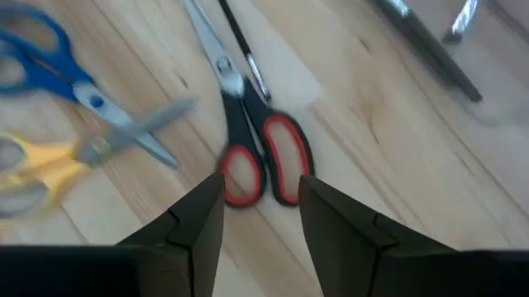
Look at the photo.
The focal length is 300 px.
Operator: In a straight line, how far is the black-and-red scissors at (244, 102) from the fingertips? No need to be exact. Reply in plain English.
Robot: The black-and-red scissors at (244, 102) sits 13 centimetres from the gripper's fingertips.
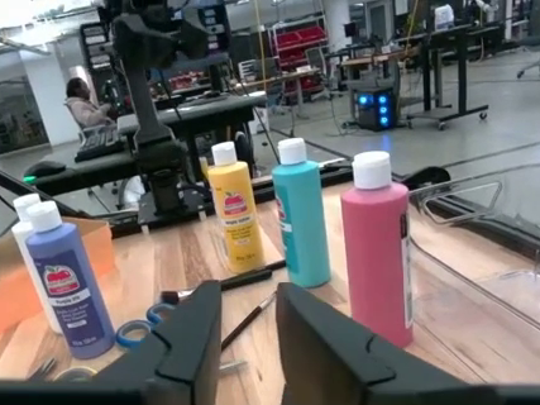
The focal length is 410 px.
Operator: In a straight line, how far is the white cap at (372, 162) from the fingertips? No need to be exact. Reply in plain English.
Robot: The white cap at (372, 162) sits 23 centimetres from the gripper's fingertips.
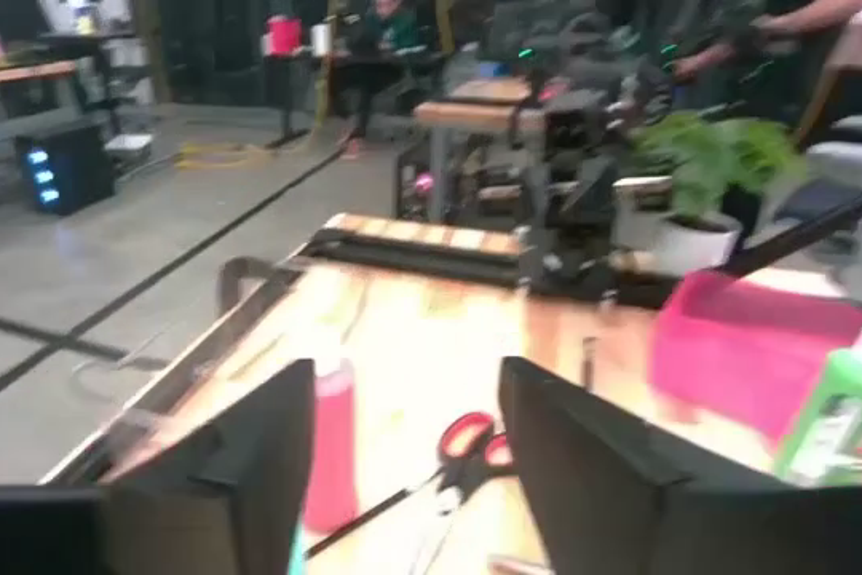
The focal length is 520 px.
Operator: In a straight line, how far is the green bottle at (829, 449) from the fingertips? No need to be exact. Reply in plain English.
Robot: The green bottle at (829, 449) sits 41 centimetres from the gripper's fingertips.
